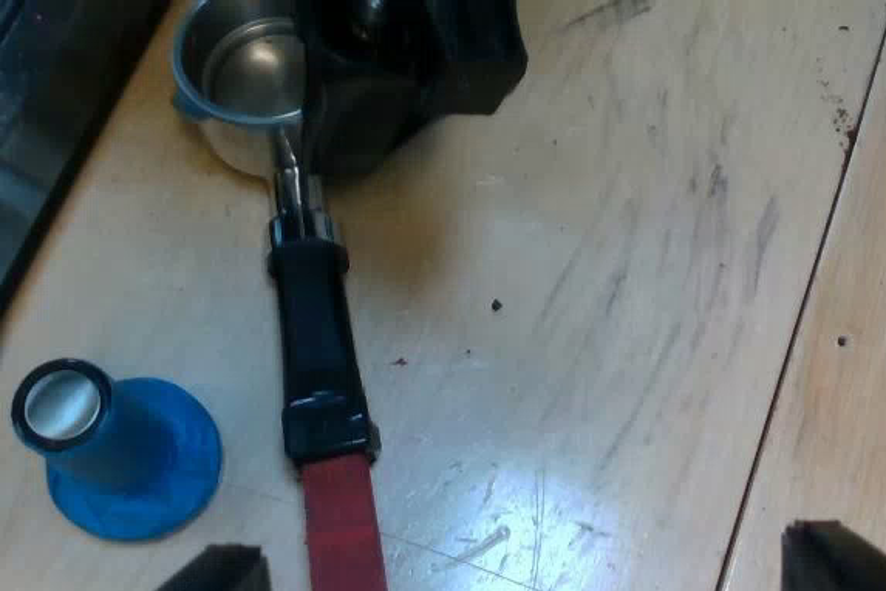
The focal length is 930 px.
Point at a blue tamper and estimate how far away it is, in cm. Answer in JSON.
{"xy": [116, 449], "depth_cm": 24.5}
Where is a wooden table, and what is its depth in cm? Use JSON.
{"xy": [650, 277], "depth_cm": 33.1}
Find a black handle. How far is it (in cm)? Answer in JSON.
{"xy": [316, 348], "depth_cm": 28.7}
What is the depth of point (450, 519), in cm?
30.2
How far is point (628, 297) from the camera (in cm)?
32.8
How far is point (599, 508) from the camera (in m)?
0.307
